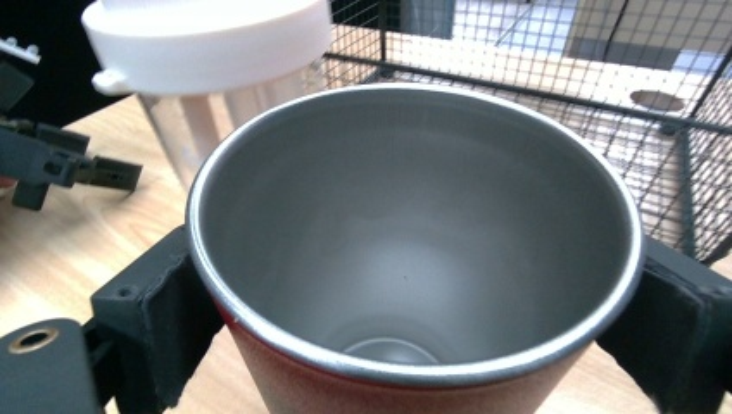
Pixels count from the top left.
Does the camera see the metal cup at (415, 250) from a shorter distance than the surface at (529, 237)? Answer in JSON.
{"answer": false}
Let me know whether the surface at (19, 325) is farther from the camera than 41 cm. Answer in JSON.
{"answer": false}
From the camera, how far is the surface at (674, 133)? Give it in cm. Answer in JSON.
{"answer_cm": 33.6}
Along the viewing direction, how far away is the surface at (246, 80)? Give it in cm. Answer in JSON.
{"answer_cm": 11.9}
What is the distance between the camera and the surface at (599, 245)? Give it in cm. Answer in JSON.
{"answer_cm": 7.4}
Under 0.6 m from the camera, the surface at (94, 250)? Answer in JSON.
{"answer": true}
